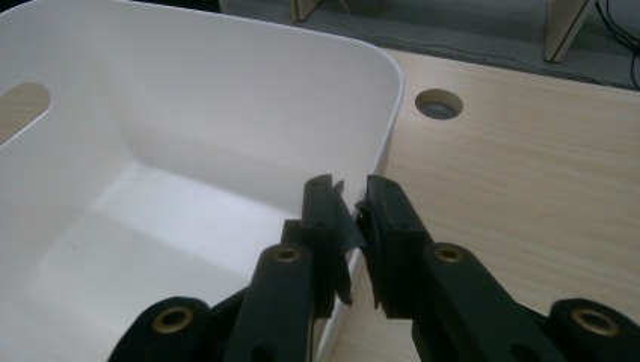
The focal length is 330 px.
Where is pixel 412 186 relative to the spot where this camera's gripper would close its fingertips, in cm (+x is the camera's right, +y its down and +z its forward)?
(7.3, -0.2, 17.7)

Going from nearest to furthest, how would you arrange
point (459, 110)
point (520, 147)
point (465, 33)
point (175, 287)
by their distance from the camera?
point (175, 287) < point (520, 147) < point (459, 110) < point (465, 33)

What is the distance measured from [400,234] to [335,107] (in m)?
0.15

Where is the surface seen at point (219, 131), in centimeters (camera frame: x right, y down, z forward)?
(-8.3, -4.1, 27.3)

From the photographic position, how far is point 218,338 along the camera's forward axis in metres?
0.06

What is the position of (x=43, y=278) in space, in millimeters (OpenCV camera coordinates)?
(-212, 75, 249)

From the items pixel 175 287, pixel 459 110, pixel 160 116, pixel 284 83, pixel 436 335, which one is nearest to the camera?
pixel 436 335

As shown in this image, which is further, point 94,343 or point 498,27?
point 498,27

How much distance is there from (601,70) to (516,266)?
1.61 meters

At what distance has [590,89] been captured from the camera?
348 mm

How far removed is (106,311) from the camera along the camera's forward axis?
235mm

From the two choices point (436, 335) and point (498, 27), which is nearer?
point (436, 335)

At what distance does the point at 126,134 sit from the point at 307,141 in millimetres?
175

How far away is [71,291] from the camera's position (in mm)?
243

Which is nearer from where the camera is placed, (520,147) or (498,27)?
(520,147)

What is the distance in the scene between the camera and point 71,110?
25.5cm

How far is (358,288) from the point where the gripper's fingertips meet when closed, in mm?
147

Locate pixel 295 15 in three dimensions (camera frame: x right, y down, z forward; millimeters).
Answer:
(-126, -856, 1694)

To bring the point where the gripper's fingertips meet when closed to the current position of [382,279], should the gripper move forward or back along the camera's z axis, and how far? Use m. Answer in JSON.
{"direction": "back", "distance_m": 0.035}

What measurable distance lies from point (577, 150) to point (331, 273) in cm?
33.1

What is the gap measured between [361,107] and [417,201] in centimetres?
11.4

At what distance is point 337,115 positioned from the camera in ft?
0.72

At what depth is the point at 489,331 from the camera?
5.0 cm

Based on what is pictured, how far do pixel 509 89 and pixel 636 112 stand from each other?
0.12 metres

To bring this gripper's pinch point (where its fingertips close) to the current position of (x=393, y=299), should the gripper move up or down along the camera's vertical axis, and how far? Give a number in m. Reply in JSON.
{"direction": "down", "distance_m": 0.021}

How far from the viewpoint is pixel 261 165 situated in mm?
278

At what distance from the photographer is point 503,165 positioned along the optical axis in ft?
0.97
